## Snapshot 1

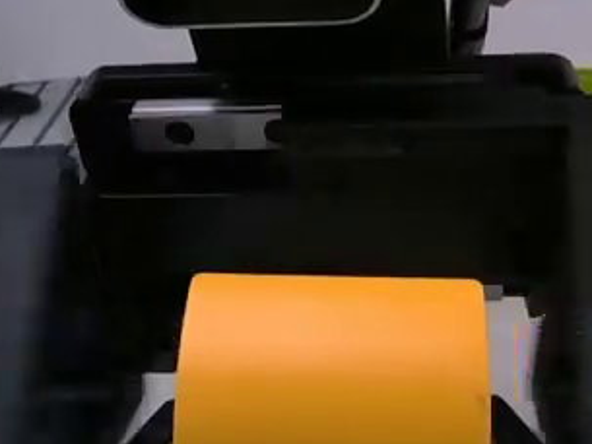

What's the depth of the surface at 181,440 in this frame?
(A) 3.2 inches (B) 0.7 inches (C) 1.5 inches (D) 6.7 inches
A

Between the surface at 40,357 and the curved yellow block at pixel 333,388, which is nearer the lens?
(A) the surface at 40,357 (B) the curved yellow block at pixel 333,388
B

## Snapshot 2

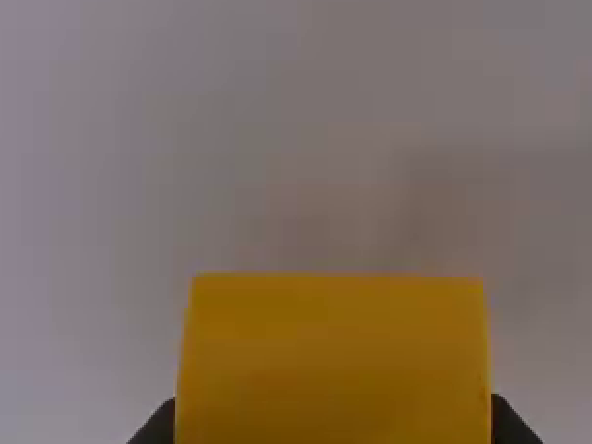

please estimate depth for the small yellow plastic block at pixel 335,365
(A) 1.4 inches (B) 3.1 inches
B

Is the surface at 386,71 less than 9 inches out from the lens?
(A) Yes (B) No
A

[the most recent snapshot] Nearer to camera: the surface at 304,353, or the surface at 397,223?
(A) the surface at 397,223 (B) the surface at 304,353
B

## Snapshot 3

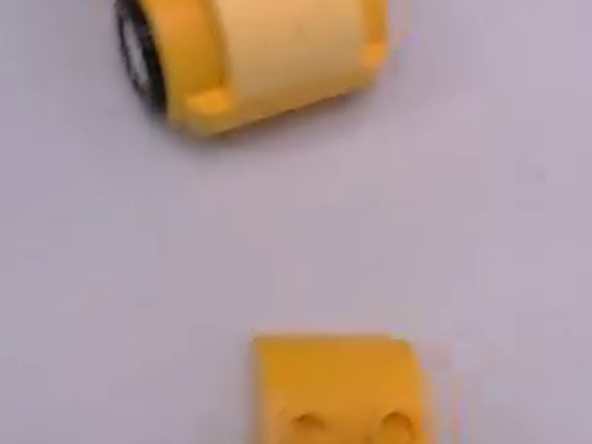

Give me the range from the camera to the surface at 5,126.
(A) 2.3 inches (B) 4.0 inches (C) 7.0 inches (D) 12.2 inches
C

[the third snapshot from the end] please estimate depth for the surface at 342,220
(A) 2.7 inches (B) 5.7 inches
B

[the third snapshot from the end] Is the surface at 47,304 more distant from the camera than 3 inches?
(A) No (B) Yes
B

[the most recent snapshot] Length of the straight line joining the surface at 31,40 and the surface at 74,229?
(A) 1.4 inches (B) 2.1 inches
B

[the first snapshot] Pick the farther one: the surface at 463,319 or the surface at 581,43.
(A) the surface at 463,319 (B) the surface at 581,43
B

